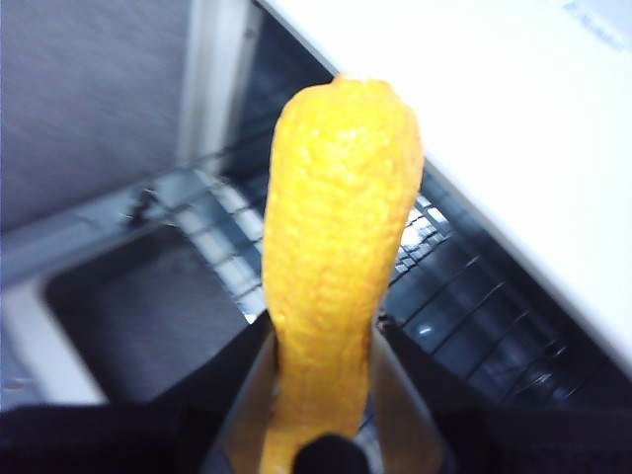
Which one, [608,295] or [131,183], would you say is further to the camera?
[131,183]

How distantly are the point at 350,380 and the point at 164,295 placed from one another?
0.25 meters

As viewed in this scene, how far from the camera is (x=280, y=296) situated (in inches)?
4.47

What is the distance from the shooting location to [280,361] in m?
0.10

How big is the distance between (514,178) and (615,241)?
4.5 cm

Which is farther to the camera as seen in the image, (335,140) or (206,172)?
(206,172)

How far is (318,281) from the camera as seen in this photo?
10.7 centimetres

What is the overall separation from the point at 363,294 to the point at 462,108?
122 mm

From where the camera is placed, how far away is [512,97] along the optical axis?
0.680 ft

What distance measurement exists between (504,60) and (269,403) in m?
0.21

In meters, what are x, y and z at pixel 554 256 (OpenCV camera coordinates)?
(0.086, 0.008, 0.166)

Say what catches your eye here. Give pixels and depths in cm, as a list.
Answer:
- corn (331,256): 10.4 cm

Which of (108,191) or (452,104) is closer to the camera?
(452,104)

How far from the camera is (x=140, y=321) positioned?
29.5cm

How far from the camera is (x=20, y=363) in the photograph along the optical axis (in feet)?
0.85

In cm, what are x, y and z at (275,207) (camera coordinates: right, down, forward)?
(-1.2, -0.7, 10.8)

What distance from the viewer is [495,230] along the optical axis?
0.559ft

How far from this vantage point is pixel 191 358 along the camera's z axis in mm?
293
